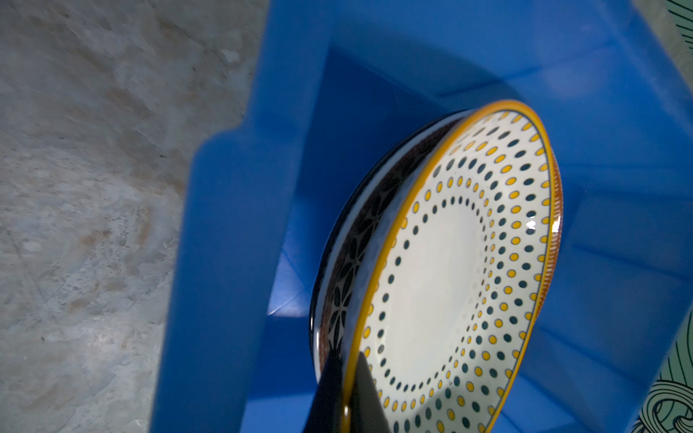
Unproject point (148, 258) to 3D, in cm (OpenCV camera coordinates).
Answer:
(-10.2, 1.7, 12.8)

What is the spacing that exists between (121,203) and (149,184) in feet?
0.050

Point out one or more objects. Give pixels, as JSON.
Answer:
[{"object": "star-patterned plate", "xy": [360, 240]}]

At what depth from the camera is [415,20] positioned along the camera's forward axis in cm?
9.7

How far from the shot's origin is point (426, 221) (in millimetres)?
136

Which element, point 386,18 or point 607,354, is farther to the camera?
point 607,354

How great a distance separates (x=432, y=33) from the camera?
0.101m

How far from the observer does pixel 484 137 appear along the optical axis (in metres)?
0.129

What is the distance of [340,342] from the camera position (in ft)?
0.293

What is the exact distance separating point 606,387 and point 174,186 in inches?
15.43

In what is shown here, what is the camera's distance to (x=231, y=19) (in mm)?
119

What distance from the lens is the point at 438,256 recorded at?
151 mm

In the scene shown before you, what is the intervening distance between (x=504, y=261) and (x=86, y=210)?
25.7 centimetres

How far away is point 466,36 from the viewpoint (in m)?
0.098

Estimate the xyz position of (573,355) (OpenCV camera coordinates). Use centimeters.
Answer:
(24.4, 13.1, 25.5)

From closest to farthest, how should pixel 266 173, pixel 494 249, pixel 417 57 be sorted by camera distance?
pixel 266 173, pixel 417 57, pixel 494 249

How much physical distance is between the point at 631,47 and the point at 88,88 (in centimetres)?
21.0

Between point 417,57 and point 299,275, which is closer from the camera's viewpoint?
point 417,57
